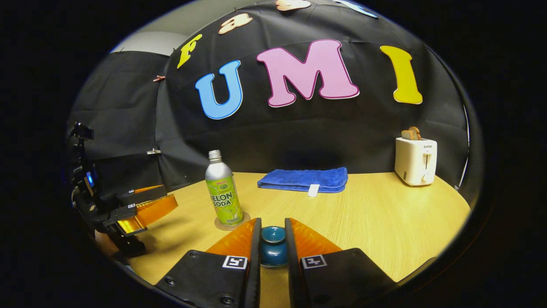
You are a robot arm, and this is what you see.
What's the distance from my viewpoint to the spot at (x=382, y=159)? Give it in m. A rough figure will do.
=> 0.47 meters, roughly.
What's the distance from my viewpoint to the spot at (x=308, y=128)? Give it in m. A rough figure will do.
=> 0.58 meters, roughly.
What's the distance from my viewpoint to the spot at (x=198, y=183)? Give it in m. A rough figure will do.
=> 0.70 meters, roughly.
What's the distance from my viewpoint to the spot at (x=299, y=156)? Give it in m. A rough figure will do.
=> 0.64 meters, roughly.
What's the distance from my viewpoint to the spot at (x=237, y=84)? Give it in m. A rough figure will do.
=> 0.63 meters, roughly.
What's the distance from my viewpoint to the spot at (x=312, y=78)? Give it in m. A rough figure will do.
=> 0.48 meters, roughly.
